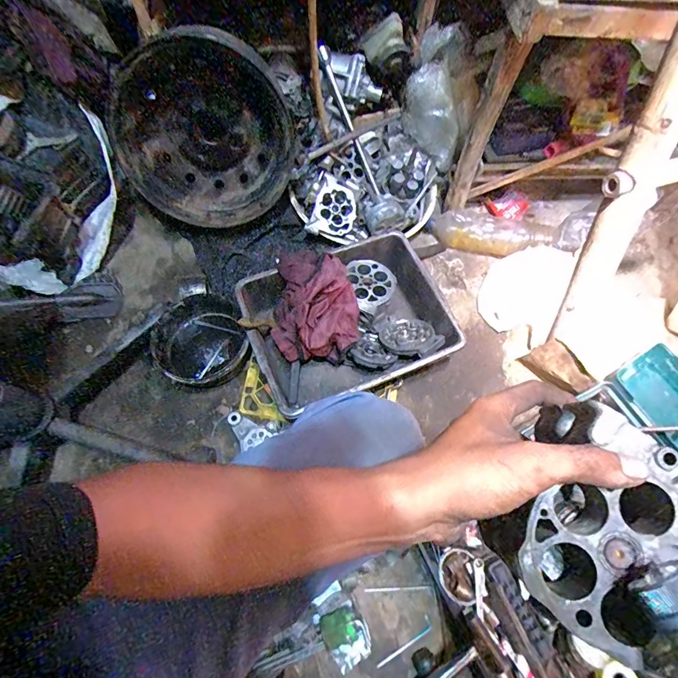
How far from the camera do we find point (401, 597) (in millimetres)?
697

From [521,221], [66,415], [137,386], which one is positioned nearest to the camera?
[66,415]

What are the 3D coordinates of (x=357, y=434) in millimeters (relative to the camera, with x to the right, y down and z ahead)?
(15, 77, 313)

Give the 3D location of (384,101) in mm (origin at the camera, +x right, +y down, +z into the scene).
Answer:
(116, -602, 985)

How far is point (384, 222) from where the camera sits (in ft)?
2.95

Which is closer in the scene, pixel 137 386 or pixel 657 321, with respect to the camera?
pixel 137 386

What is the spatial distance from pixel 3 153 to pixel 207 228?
1.230 feet

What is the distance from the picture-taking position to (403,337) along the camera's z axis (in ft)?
2.74

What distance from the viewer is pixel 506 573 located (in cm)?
66.3

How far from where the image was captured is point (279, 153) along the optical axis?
3.172 ft

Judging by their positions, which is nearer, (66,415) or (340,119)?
(66,415)

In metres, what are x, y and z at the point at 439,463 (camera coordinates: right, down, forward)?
(0.059, 0.074, 0.231)

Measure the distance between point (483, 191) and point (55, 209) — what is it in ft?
3.27

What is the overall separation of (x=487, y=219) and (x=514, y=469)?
0.88 meters

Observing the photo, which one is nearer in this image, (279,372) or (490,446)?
(490,446)

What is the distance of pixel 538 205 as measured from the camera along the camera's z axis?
1.08m

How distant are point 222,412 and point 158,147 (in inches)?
23.10

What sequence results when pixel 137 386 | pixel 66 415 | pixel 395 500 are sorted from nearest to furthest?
pixel 395 500 < pixel 66 415 < pixel 137 386

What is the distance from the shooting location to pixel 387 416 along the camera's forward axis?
0.32 metres

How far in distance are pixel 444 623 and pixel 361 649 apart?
0.15m

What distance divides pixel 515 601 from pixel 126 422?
759mm

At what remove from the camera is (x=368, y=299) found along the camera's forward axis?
30.79 inches

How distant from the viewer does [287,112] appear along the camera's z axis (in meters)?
0.91
